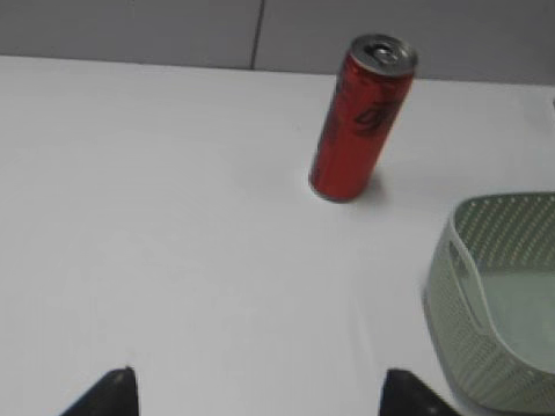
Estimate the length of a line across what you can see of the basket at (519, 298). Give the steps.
Real size ≈ 16.4 cm
Edges: (520, 194), (520, 411)
Size in the image = 411 - 194 = 217 px
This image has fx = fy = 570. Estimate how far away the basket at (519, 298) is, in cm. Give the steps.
Distance from the camera = focal length · real size / size in the image = 570 · 16.4 / 217 = 43.1 cm
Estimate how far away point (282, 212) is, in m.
0.514
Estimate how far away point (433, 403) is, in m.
0.100
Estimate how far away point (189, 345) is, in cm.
42.2
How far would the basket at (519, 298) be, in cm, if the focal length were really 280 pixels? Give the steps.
Distance from the camera = focal length · real size / size in the image = 280 · 16.4 / 217 = 21.2 cm
